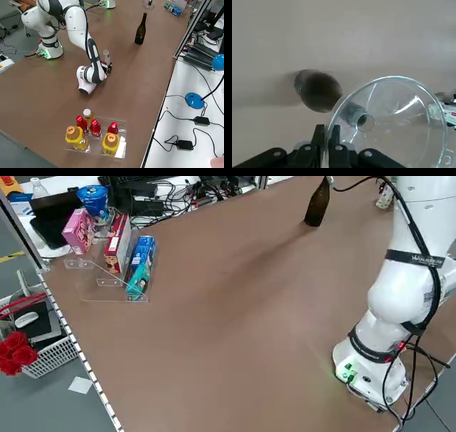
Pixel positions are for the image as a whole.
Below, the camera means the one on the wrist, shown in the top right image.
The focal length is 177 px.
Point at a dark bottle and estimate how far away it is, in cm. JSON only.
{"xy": [318, 90], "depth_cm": 33.3}
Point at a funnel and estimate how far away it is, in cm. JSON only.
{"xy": [395, 119], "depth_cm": 18.3}
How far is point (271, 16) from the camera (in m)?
0.442
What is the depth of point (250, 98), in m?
0.442
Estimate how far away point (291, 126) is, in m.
0.487
